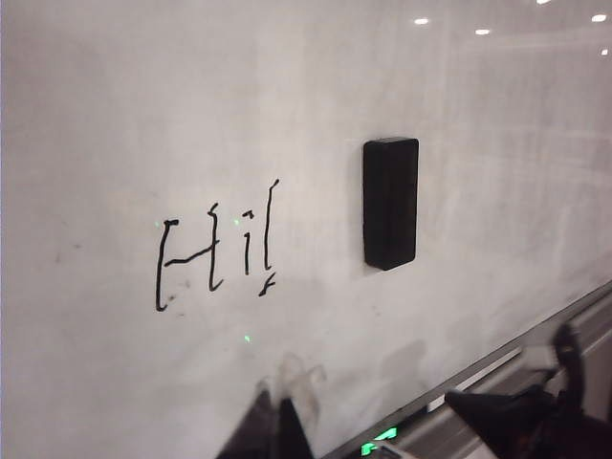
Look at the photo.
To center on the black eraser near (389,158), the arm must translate right.
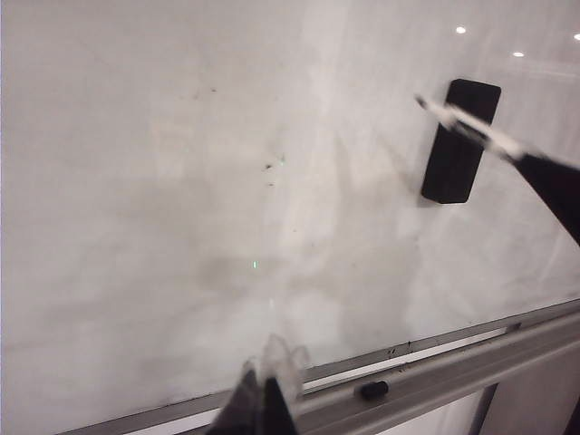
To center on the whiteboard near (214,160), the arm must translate left.
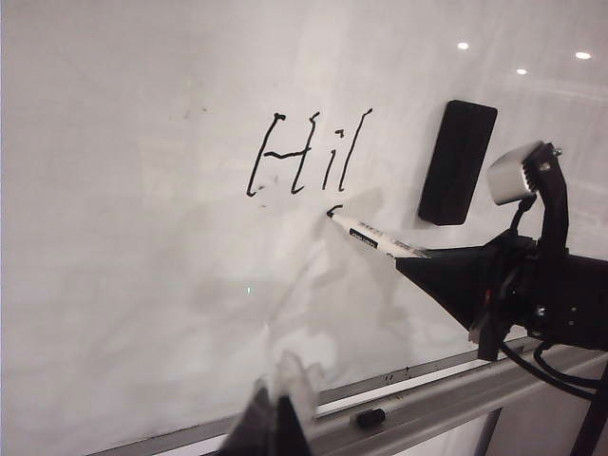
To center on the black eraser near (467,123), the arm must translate right.
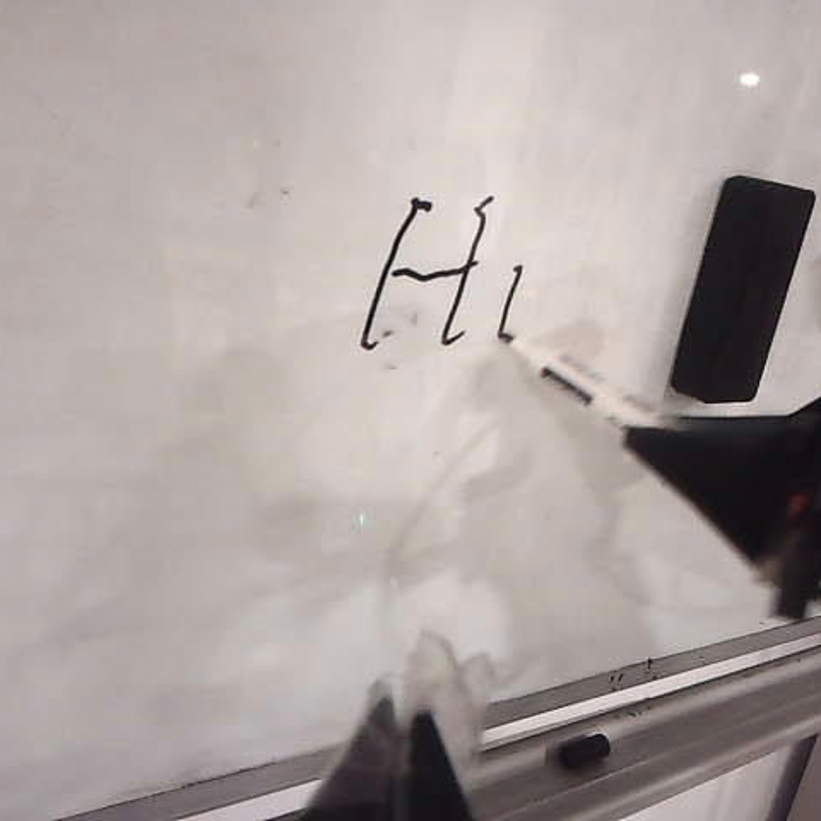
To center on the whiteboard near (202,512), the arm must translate left.
